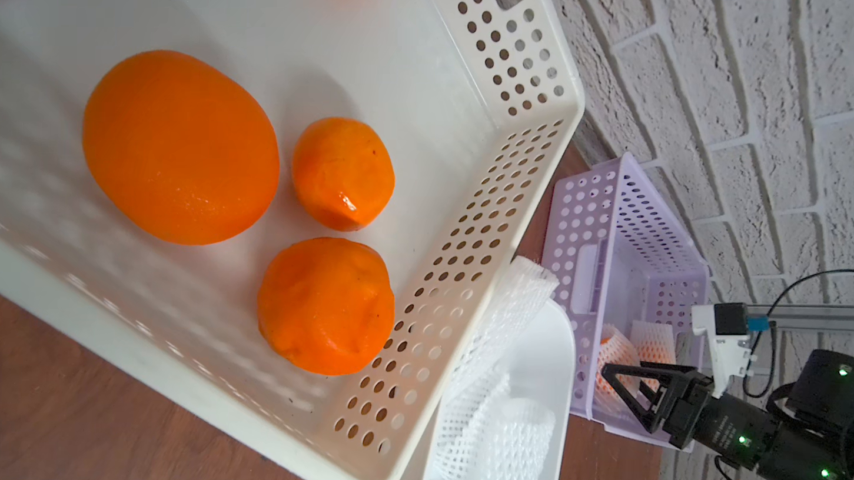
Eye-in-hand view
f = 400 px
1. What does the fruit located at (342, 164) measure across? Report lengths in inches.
Around 2.3 inches.
